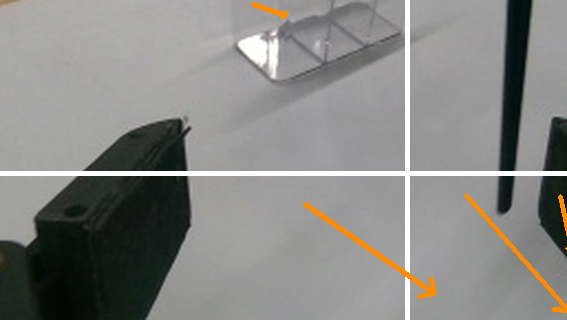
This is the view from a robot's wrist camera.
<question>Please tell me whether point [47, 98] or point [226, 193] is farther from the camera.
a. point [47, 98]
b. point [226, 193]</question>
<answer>a</answer>
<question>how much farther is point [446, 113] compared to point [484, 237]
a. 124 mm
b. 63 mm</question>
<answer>b</answer>
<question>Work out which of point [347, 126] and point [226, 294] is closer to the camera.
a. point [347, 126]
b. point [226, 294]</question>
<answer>b</answer>
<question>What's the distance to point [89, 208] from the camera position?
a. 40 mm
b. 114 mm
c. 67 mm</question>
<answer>c</answer>
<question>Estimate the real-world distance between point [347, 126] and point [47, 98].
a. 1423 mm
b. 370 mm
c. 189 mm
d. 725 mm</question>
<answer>c</answer>
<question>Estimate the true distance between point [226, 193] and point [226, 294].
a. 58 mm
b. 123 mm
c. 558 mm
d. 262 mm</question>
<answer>a</answer>
